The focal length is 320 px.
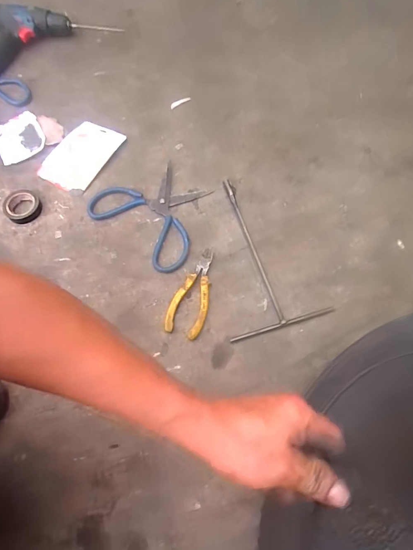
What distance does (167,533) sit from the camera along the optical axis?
1.385 feet

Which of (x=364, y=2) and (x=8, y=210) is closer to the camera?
(x=8, y=210)

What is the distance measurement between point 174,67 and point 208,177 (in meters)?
0.26

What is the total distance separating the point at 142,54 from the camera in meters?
0.71

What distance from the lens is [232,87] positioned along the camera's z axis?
698 mm

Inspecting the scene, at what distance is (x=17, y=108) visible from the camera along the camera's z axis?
0.68 m

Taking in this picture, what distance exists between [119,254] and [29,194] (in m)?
0.21

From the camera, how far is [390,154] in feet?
2.15

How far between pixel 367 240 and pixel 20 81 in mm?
793

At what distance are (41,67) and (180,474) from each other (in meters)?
0.88

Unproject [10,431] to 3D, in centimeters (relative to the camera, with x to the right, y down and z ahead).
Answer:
(-29.1, 23.4, 46.5)

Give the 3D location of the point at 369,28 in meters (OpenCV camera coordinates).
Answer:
(0.386, -0.585, 0.797)

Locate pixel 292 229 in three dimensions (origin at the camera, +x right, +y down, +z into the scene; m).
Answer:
(0.151, -0.081, 0.582)

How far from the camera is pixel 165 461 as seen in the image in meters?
0.45

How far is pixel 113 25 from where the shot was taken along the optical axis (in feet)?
2.52

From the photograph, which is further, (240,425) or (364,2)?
(364,2)

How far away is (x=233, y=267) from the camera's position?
0.55m

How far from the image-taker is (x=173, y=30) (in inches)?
28.80

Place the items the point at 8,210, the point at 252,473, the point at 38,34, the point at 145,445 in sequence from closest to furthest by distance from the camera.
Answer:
the point at 252,473 → the point at 145,445 → the point at 8,210 → the point at 38,34

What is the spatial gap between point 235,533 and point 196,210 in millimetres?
489

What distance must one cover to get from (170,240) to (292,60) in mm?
510

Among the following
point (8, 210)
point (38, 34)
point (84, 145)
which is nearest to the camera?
point (8, 210)

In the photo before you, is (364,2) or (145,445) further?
(364,2)
